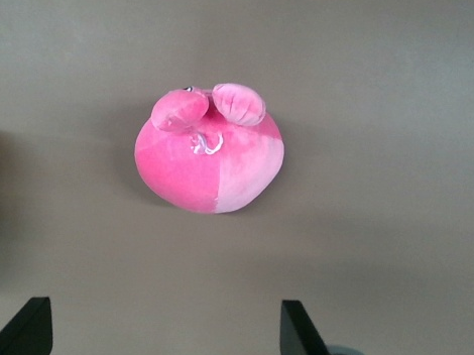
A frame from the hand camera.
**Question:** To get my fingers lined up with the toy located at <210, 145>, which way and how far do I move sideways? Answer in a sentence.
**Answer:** To be in line with the toy located at <210, 145>, the fingertips should slide 2.8 cm right.

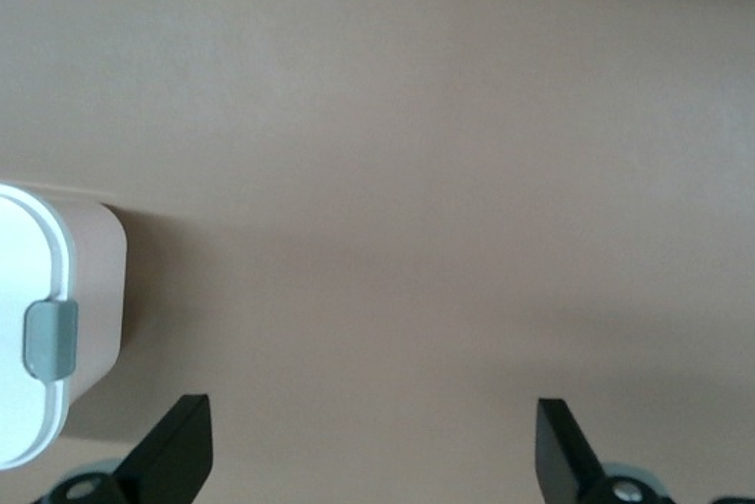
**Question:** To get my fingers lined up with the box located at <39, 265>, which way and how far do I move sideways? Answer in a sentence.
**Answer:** To be in line with the box located at <39, 265>, the fingertips should slide 28.4 cm left.

